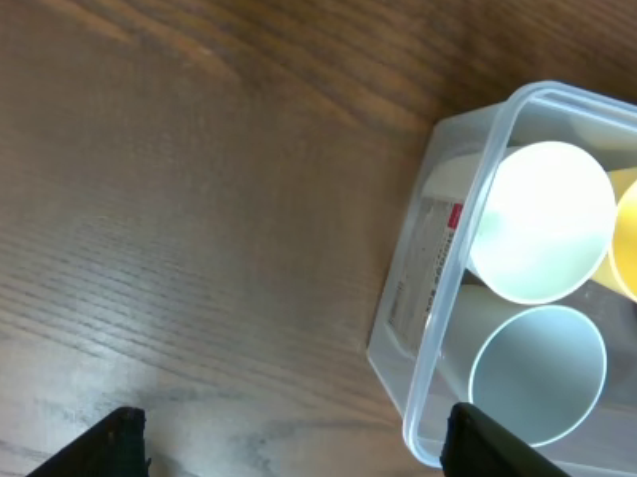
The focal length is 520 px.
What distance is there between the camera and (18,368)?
0.29 meters

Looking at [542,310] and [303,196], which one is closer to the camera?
[542,310]

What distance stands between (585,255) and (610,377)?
17.9cm

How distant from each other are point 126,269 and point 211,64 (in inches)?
5.02

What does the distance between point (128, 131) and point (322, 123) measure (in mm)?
112

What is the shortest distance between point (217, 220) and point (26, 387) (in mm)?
152

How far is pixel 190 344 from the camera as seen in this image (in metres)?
0.31

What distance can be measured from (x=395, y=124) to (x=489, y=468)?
0.27 m

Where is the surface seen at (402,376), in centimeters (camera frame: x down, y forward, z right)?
(7.2, 27.2, 4.3)

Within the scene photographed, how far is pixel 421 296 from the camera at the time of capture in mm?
266

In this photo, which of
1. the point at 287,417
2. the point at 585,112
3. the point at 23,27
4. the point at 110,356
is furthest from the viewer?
the point at 287,417

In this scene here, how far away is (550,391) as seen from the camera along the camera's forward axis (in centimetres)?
28.7

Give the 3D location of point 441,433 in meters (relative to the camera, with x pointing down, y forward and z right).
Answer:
(0.100, 0.266, 0.063)

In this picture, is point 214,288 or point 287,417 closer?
point 214,288

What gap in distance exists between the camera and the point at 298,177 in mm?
311

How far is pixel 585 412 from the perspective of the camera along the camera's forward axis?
10.80 inches

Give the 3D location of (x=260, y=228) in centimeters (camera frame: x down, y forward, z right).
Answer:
(-0.6, 31.1, -3.6)

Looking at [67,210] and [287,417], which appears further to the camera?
[287,417]

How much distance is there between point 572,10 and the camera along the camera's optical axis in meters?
0.33

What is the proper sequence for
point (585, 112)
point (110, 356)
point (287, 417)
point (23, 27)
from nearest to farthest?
point (585, 112)
point (23, 27)
point (110, 356)
point (287, 417)

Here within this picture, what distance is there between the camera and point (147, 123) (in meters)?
0.29

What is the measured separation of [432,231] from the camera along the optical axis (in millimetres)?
275

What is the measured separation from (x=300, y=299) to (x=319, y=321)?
0.065 ft
